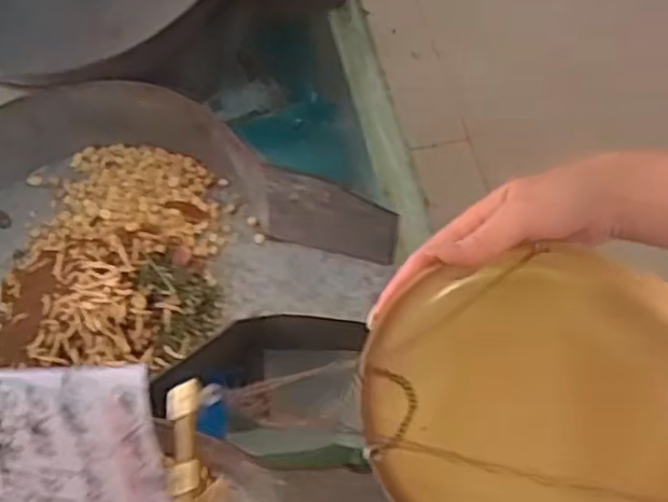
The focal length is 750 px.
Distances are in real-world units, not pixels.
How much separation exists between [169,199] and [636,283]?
363 millimetres

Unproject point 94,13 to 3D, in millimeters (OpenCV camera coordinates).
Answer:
(-233, -231, 747)

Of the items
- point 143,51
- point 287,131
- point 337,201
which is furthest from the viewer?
point 287,131

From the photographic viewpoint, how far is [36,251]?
59.8 cm

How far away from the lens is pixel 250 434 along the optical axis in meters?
0.575

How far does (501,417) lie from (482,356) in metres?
0.034

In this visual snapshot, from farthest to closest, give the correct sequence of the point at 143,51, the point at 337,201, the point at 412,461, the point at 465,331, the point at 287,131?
the point at 287,131 → the point at 143,51 → the point at 337,201 → the point at 465,331 → the point at 412,461

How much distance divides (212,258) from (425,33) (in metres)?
1.504

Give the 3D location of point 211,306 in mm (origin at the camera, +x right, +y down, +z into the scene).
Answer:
(-89, 41, 553)

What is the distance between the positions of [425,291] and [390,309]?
22 mm

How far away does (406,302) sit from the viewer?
1.312 feet

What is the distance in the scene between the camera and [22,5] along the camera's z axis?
73.2cm

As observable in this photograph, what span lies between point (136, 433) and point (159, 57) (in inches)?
16.25

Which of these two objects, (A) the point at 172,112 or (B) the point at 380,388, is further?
(A) the point at 172,112

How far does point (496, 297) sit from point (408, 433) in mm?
87

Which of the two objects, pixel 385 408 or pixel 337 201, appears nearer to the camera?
pixel 385 408

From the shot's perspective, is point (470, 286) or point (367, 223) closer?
point (470, 286)

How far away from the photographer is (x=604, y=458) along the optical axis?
1.135 feet

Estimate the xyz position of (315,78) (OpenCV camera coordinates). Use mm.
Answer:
(-20, -192, 843)

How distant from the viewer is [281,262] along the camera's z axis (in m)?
0.569

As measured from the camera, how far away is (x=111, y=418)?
0.246m

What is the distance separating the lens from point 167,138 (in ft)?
2.050

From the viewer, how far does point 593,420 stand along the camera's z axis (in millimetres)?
358
